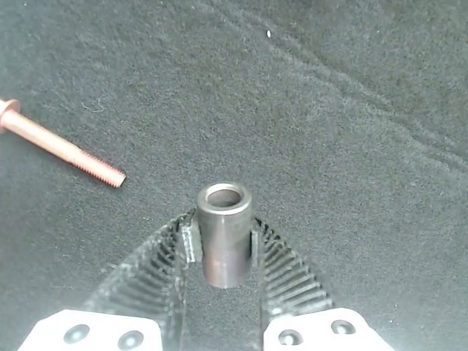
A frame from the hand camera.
the dark metal sleeve measured width - 1.8 centimetres
the dark metal sleeve depth estimate - 11.6 centimetres
the dark metal sleeve overall length - 4.1 centimetres
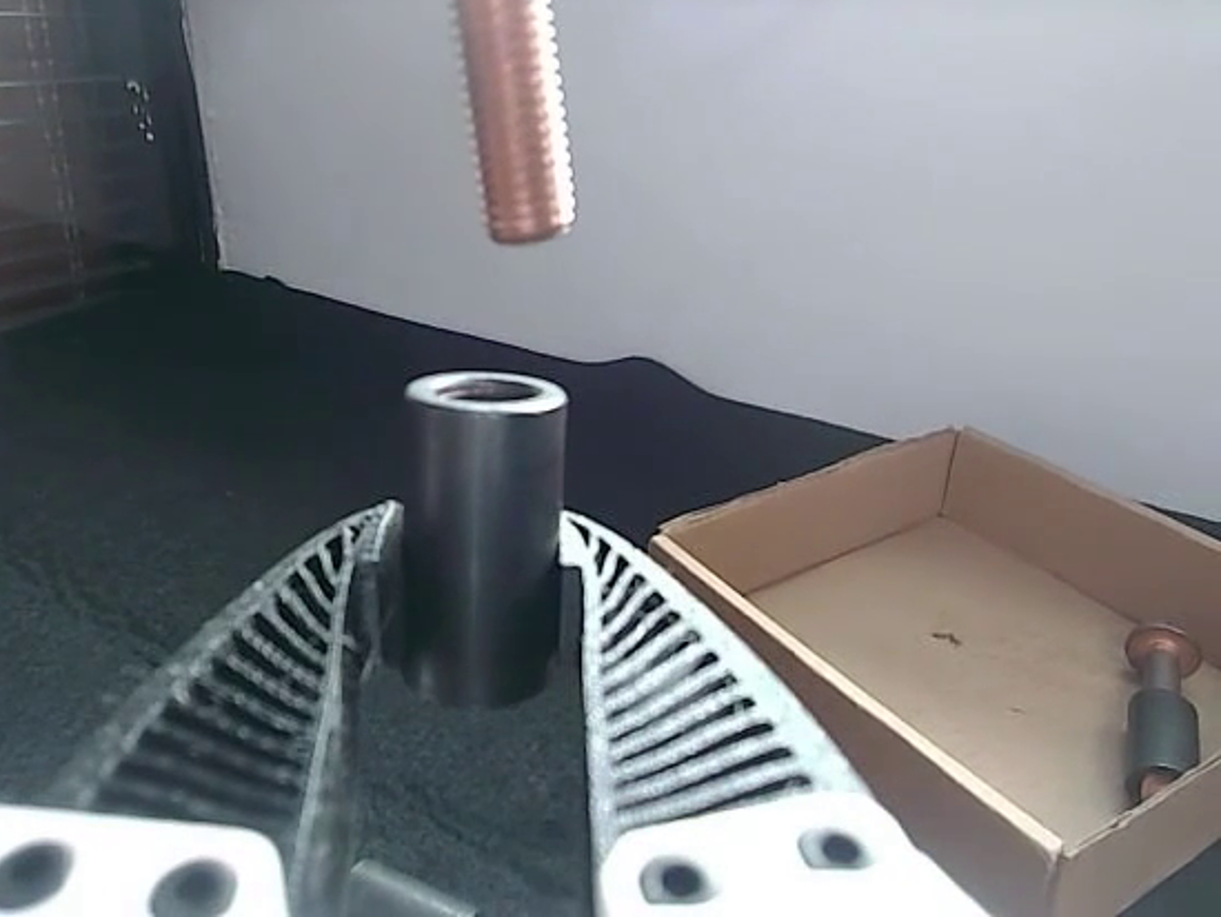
the dark cylindrical sleeve measured width - 1.9 centimetres
the dark cylindrical sleeve depth estimate - 11.4 centimetres
the dark cylindrical sleeve overall length - 4.1 centimetres
